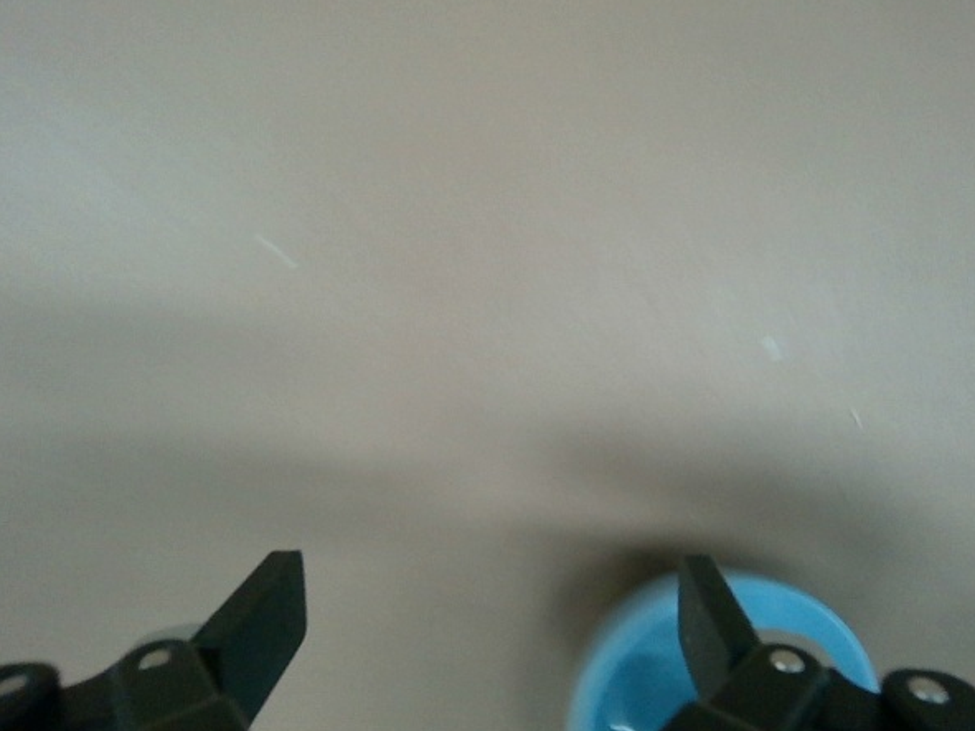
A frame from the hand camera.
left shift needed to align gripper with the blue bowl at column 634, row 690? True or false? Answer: false
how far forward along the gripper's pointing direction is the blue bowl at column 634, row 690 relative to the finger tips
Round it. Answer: About 11 cm along the axis.
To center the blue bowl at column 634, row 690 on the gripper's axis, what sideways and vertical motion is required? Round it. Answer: Go 6 cm to the right and 10 cm down.
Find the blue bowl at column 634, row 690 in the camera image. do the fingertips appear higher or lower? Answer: The fingertips are higher in the camera image.
